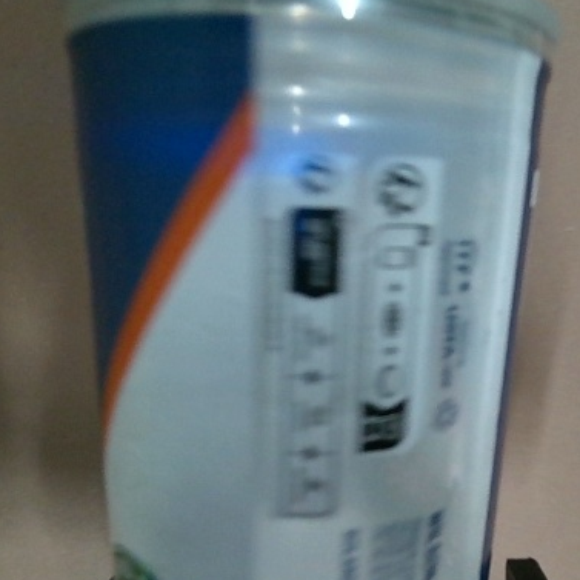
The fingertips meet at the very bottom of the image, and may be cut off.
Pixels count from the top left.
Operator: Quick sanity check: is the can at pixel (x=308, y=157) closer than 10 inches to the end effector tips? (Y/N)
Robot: Y
